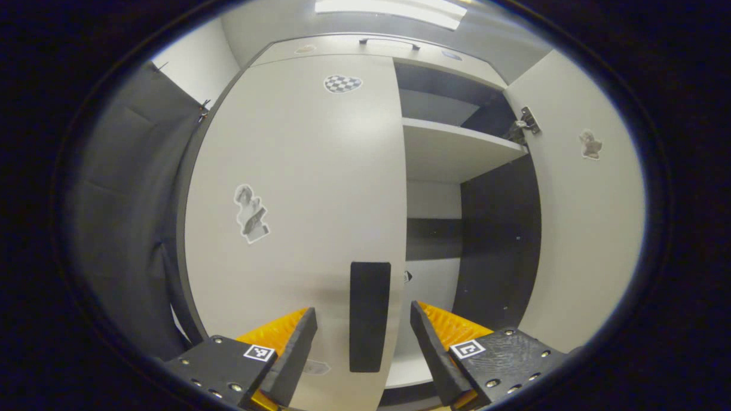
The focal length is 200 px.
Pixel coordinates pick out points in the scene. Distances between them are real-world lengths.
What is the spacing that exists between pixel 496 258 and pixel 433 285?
0.202 meters

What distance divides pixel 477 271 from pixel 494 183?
23.8 centimetres

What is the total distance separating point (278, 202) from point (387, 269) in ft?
0.407

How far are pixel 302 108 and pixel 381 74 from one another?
0.133 m

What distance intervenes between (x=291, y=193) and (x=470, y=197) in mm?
423

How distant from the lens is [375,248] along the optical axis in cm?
17.6

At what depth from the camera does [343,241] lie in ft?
0.573

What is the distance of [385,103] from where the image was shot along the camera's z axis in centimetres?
20.6

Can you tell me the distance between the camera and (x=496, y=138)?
0.228 metres

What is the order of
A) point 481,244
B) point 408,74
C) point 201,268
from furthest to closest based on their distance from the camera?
point 481,244 → point 408,74 → point 201,268

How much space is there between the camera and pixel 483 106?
0.319 metres

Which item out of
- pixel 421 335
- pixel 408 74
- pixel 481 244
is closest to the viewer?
pixel 421 335

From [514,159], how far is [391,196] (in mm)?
281

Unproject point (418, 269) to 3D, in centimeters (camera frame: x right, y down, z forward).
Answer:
(13.9, 18.6, 45.7)

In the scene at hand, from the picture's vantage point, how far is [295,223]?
173mm

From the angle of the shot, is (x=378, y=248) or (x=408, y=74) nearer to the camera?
(x=378, y=248)

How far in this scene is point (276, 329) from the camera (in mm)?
94

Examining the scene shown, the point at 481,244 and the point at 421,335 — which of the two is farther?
the point at 481,244

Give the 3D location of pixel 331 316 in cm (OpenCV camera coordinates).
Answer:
(-3.4, 12.8, 16.1)

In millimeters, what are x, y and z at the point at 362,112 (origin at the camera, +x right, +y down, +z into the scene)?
(-3, -124, 200)

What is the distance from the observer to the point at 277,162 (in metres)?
0.181

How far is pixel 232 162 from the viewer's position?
176 millimetres

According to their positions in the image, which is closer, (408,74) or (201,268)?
(201,268)
